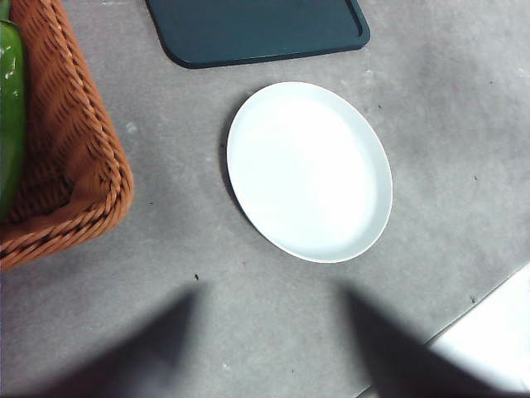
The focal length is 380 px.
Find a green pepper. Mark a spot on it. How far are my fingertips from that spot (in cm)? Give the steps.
Where the fingertips would meet: pixel (274, 289), depth ≈ 12.3 cm
Green pepper: pixel (12, 47), depth ≈ 25.2 cm
Ahead = object depth − fingertip depth = 25.2 − 12.3 = 12.9 cm
Right of the fingertips ≈ -17.5 cm
Down from the fingertips ≈ -13.2 cm
Distance = √(ahead² + right² + down²) = √(12.9² + (-17.5)² + (-13.2)²) = 25.4 cm
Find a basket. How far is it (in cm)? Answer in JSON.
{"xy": [74, 195], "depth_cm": 26.6}
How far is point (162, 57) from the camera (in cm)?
35.1
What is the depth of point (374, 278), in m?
0.38
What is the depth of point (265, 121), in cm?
37.3
